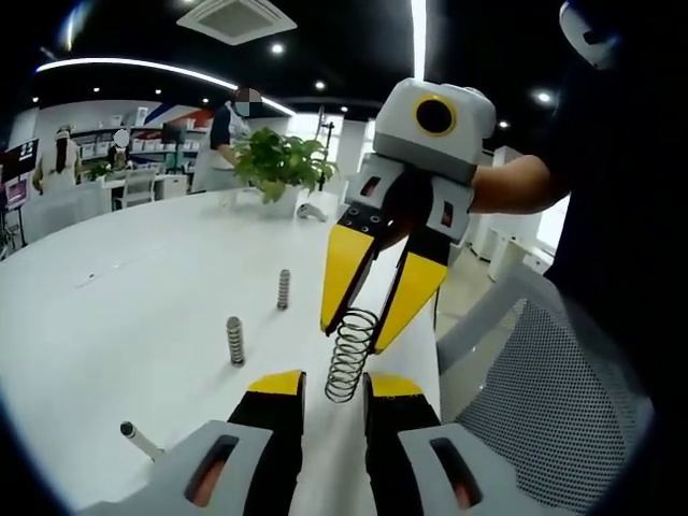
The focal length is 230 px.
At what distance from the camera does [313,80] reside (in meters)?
3.363

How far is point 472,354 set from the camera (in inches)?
10.08

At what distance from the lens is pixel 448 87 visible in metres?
0.102

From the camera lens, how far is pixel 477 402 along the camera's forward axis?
0.191 metres

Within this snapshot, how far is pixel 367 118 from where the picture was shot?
443.0 centimetres

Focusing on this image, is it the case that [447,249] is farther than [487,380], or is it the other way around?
[487,380]

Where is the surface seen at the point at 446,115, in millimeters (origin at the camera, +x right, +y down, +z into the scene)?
(67, -95, 108)

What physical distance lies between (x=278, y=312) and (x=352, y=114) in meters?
5.521

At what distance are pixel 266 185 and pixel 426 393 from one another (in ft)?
2.349

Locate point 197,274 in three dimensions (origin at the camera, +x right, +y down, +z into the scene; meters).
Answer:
(-0.248, 0.014, 0.341)

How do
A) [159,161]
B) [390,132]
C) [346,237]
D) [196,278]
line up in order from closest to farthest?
[346,237] < [390,132] < [196,278] < [159,161]

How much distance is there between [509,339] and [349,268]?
0.252 meters

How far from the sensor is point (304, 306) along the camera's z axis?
0.327 meters

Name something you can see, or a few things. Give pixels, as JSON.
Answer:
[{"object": "spring", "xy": [349, 355]}]

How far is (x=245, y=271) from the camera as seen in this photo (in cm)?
39.0

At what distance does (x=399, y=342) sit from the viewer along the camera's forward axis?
0.289 meters

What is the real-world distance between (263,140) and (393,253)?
0.584 meters

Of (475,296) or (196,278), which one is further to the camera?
(475,296)
